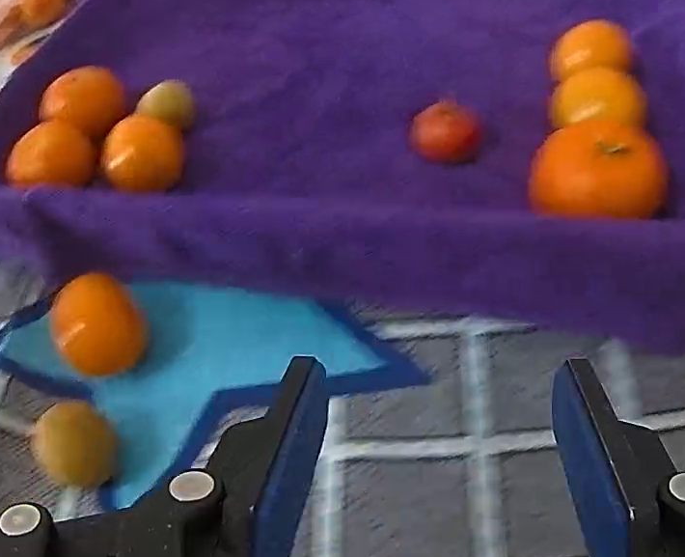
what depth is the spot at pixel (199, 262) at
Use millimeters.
Its depth is about 196 mm.
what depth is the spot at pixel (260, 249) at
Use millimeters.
Its depth is about 184 mm.
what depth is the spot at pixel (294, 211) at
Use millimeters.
Its depth is about 175 mm.
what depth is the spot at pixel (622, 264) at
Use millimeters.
Its depth is about 149 mm.
